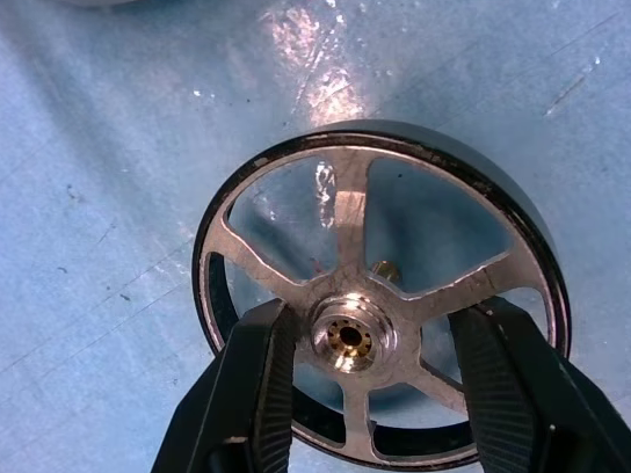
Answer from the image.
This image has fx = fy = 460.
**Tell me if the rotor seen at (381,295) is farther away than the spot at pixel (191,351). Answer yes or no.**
no

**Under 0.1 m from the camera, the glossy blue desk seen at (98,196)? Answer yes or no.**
no

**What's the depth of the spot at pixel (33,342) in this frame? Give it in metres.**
Measured from the camera, the spot at pixel (33,342) is 0.146 m away.

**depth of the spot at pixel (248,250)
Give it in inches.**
In this image, the depth of the spot at pixel (248,250) is roughly 4.5 in.

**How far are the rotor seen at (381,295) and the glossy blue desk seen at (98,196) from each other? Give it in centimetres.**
The estimated distance from the glossy blue desk seen at (98,196) to the rotor seen at (381,295) is 8.5 cm.

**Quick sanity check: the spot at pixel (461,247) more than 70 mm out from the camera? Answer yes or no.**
yes

